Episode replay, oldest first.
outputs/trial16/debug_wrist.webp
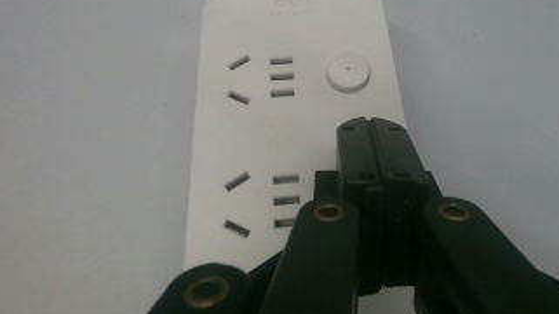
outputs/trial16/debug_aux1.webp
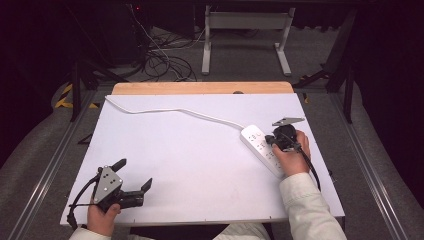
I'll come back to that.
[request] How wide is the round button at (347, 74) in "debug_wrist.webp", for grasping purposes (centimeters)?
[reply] 1.4
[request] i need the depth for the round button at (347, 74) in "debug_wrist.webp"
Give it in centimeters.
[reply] 12.4
